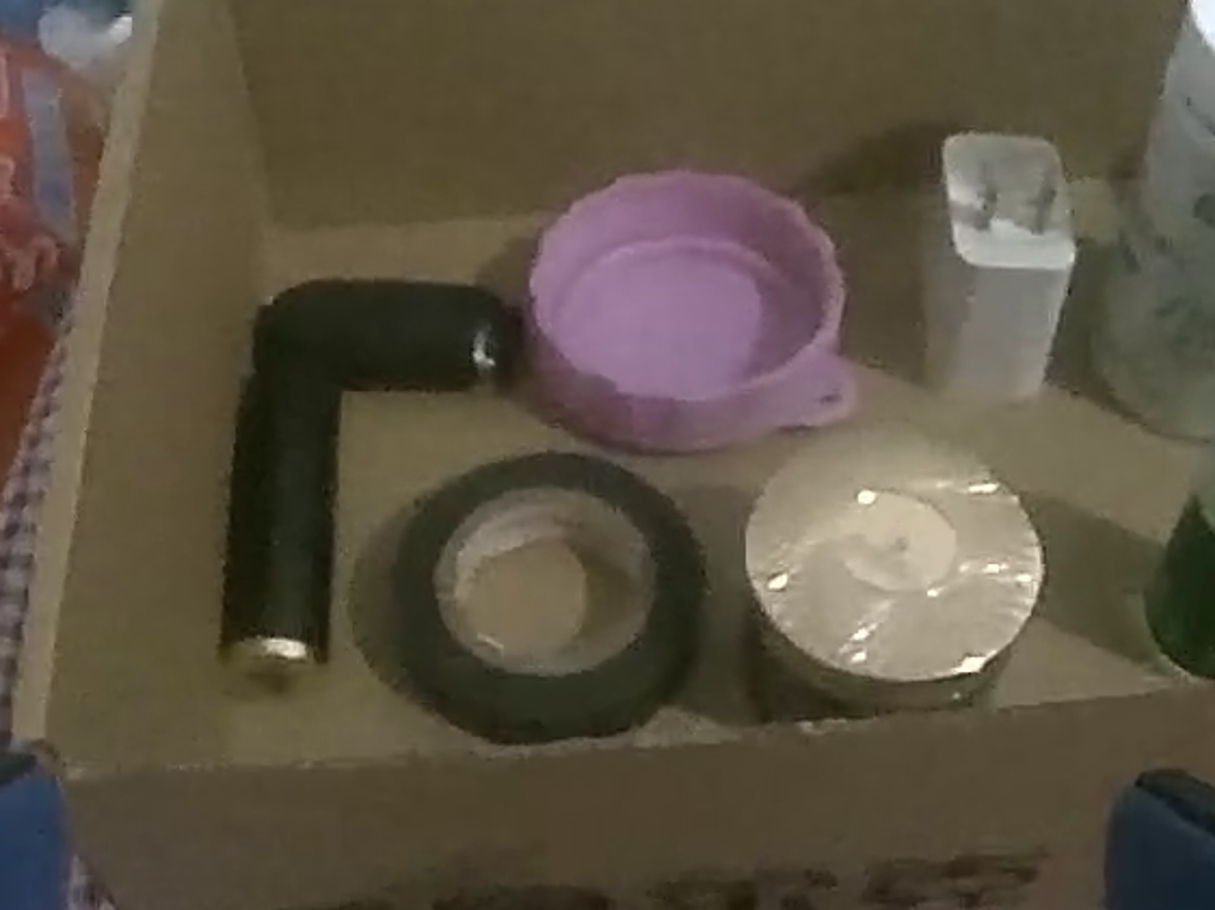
- Would the round gold-topped tin at (891, 576) sit on the right once the photo is rotated through 180 degrees?
[A] yes
[B] no
- [B]
- Which sits closer to the frame's right border: the white charger or the purple lid?
[A] the purple lid
[B] the white charger
- [B]
- Which side of the photo, top or bottom, should a crop start from so that the white charger disappears before the black tape roll?
[A] top
[B] bottom
- [A]
- A gripper sweeps horizontally across the image from the right edge to the left edge. Which does it pass first, the purple lid or the white charger?
[A] the purple lid
[B] the white charger
- [B]
